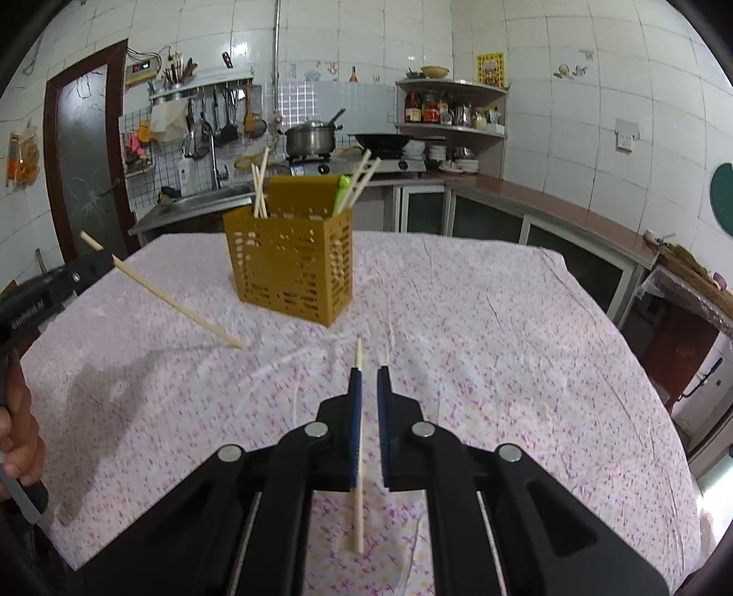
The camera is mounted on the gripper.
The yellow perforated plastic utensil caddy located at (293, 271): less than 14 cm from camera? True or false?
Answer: False
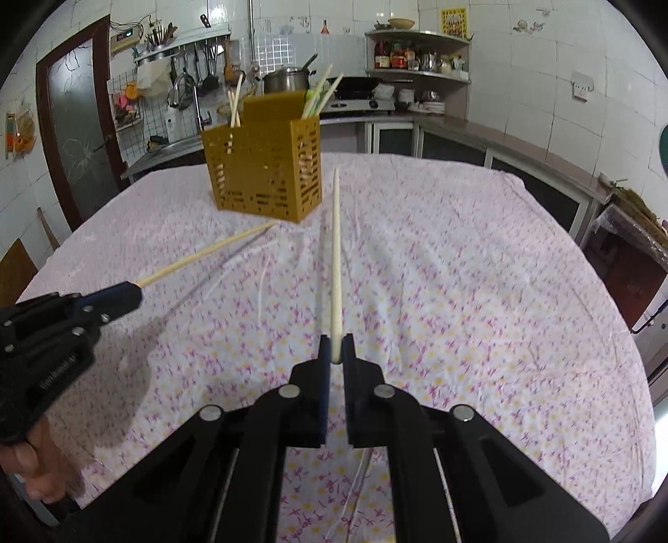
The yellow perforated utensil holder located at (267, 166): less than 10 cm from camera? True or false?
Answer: False
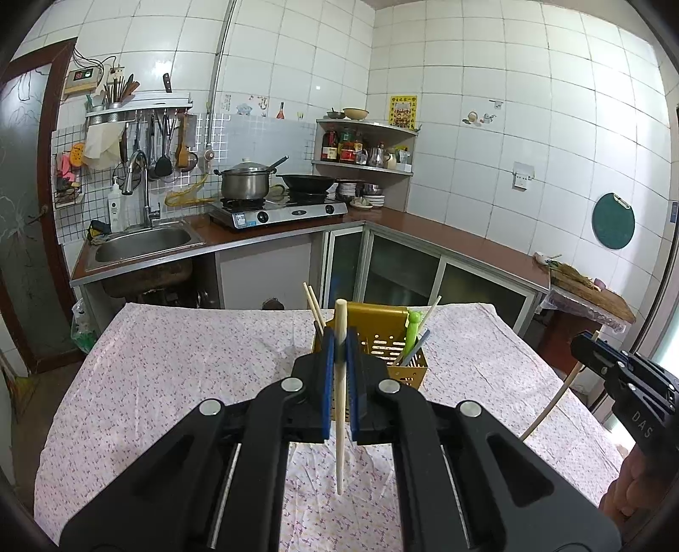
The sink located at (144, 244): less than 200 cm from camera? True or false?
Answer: True
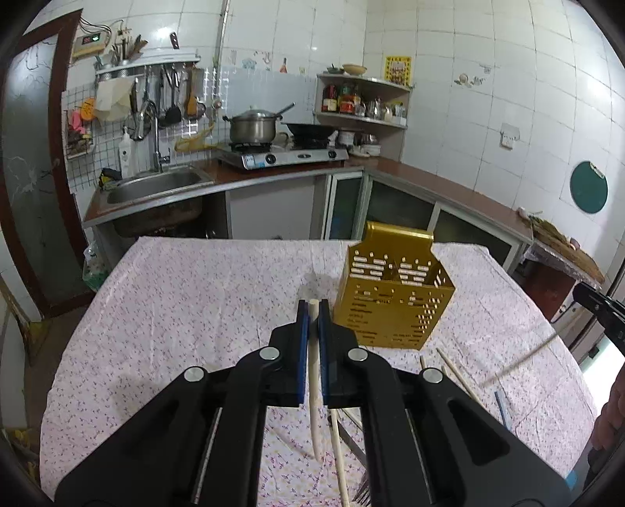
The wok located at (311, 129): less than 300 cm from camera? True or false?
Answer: True
